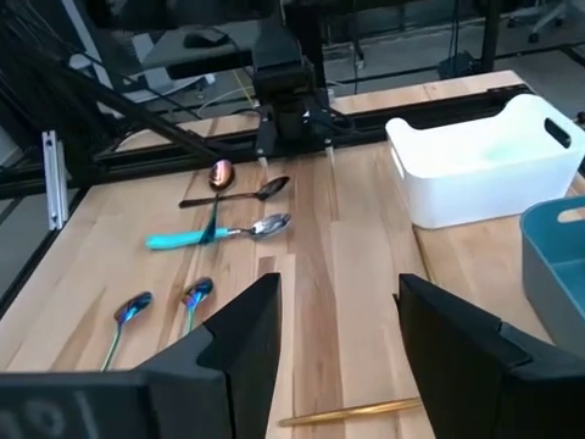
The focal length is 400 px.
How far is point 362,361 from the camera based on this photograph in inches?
13.97

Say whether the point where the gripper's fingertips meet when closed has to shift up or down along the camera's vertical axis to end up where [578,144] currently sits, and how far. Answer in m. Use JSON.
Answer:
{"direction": "up", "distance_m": 0.099}

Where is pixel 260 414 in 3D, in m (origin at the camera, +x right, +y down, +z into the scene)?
(-0.006, 0.039, 0.080)

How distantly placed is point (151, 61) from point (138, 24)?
2.698 ft

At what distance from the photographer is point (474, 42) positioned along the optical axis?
113.10 inches

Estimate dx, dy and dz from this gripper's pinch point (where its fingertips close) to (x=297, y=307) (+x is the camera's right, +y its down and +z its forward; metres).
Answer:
(-0.009, 0.074, 0.305)

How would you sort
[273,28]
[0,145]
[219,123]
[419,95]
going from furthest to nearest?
[0,145] → [219,123] → [419,95] → [273,28]

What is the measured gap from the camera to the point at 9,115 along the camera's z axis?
8.609 feet

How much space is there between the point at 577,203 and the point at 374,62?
9.641 ft

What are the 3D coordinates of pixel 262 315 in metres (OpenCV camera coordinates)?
(-0.006, 0.019, 0.079)

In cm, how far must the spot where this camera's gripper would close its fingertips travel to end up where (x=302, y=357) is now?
28.3

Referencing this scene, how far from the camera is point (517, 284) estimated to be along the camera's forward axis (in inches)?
14.99

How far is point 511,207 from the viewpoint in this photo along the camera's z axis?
17.38 inches

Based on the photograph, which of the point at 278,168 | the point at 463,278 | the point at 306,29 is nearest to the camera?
the point at 463,278

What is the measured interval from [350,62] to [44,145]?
2.823 meters

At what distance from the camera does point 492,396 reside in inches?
2.37

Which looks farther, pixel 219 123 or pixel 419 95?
pixel 219 123

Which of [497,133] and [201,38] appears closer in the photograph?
[497,133]

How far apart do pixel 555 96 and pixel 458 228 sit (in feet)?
7.486

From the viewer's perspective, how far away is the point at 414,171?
0.418 metres

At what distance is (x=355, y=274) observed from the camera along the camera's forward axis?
1.419 feet

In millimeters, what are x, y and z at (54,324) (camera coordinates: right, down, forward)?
(-273, 121, 461)

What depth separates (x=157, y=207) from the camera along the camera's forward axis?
0.602 meters

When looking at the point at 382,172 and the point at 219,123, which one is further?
the point at 219,123

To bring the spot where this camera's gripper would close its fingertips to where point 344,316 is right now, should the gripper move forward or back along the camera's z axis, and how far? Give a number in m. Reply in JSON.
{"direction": "forward", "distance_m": 0.286}

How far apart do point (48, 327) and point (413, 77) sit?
2.723 metres

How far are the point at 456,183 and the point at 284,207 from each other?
22.9 centimetres
